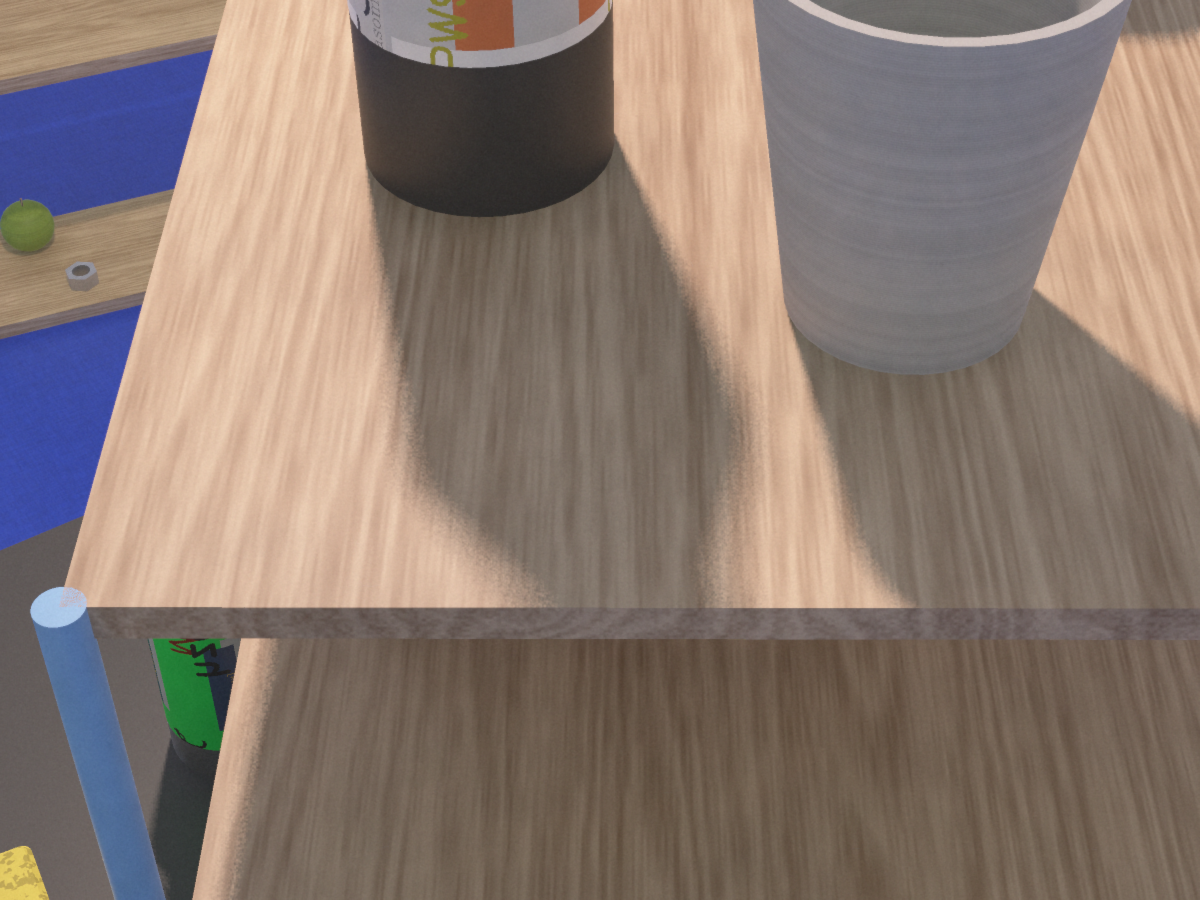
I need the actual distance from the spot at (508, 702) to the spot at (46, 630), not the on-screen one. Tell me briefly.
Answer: Estimated: 0.185 m.
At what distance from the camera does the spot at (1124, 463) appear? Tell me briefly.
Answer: Depth: 0.412 m.
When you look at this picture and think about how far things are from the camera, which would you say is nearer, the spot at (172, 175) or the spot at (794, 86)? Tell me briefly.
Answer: I'd say the spot at (794, 86).
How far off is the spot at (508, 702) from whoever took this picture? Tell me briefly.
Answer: Somewhere near 0.548 m.
